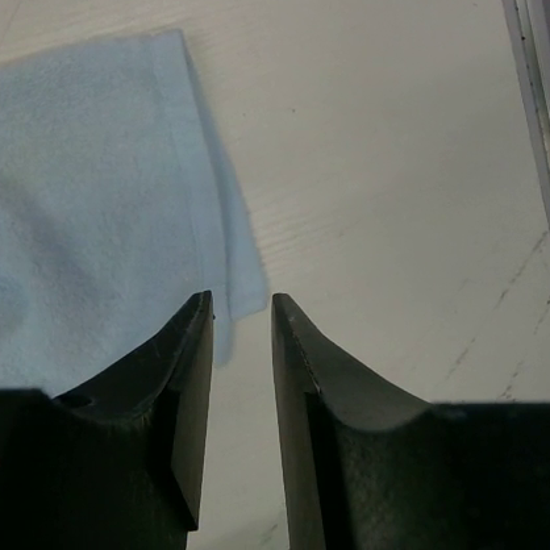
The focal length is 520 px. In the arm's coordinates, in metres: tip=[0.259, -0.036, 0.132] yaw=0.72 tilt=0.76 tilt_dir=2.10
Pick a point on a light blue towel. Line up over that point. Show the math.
Light blue towel: pixel (20, 215)
Spot straight below the gripper: (201, 247)
Offset right in the image ≈ -0.088 m
Offset up in the image ≈ 0.019 m
Image right, in the arm's axes = (cos(yaw), sin(yaw)) = (cos(0.72), sin(0.72)) = (0.752, 0.659)
Image up, in the arm's axes = (-sin(yaw), cos(yaw)) = (-0.659, 0.752)
Move = offset right · image right + offset up · image up = -0.088 · (0.752, 0.659) + 0.019 · (-0.659, 0.752) = (-0.079, -0.044) m
New position = tip + move = (0.259, -0.036) + (-0.079, -0.044) = (0.180, -0.080) m
Distance to move = √((-0.079)² + (-0.044)²) = 0.090 m
Lined up before the move (within 0.02 m)? 0.090 ≥ 0.02, so no
